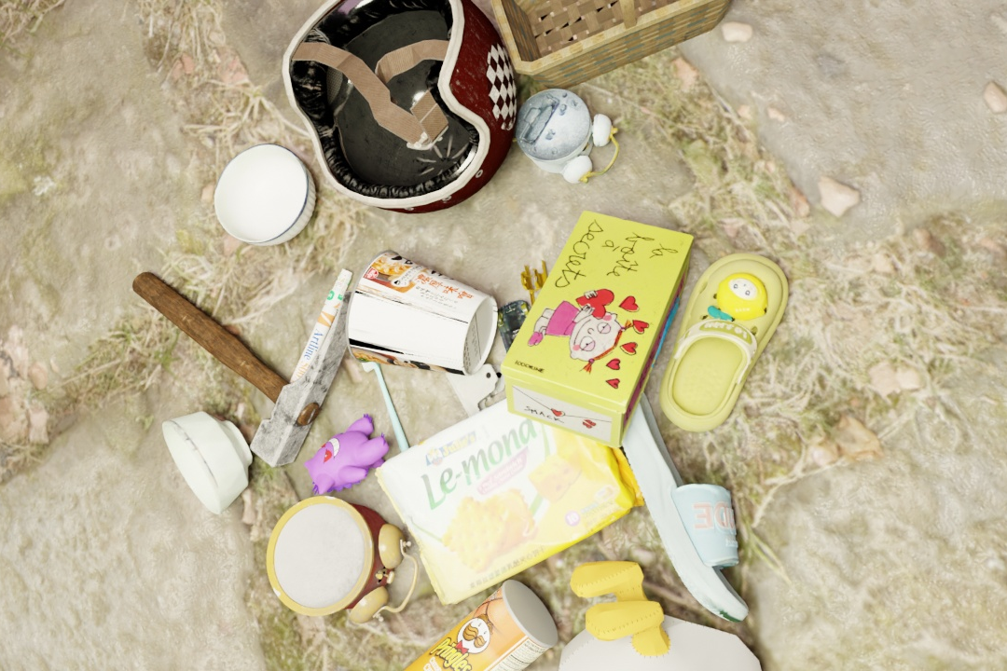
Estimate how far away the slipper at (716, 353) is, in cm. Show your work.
Edge pixels: (761, 255), (676, 426)
True size across the view ≈ 18.9 cm
Apparent size = √((761 − 676)² + (426 − 255)²) = 191 px
Focal length ≈ 860 px
Distance from the camera = focal length × true size / apparent size = 860 × 18.9 / 191 = 85.1 cm
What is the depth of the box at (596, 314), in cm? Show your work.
Edge pixels: (635, 221), (551, 425)
True size across the view ≈ 21.3 cm
Apparent size = √((635 − 551)² + (425 − 221)²) = 221 px
Distance from the camera = focal length × true size / apparent size = 860 × 21.3 / 221 = 82.9 cm
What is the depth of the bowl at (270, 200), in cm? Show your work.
Edge pixels: (213, 197), (316, 197)
True size across the view ≈ 12.0 cm
Apparent size = 316 − 213 = 103 px
Distance from the camera = focal length × true size / apparent size = 860 × 12.0 / 103 = 100.2 cm
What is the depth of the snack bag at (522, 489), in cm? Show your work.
Edge pixels: (423, 567), (627, 462)
True size across the view ≈ 23.2 cm
Apparent size = √((627 − 423)² + (567 − 462)²) = 229 px
Distance from the camera = focal length × true size / apparent size = 860 × 23.2 / 229 = 87.1 cm
